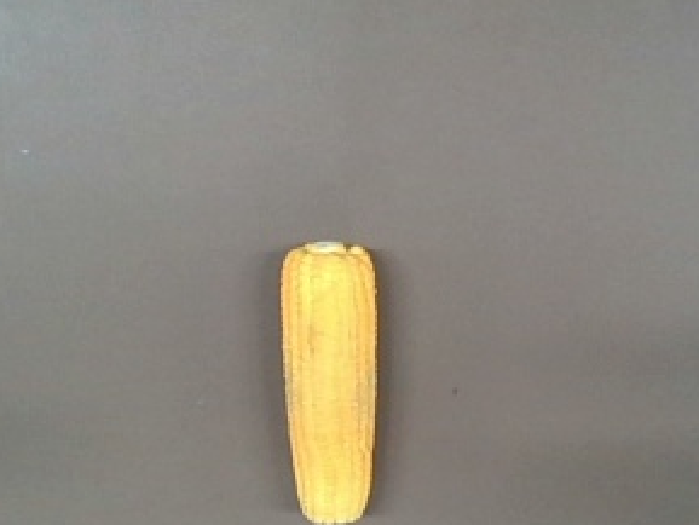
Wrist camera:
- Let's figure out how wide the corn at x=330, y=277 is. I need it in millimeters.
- Best guess: 48mm.
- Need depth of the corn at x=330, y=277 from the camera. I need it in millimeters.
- Roughly 489mm.
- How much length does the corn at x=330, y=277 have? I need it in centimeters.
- Maybe 15.8cm.
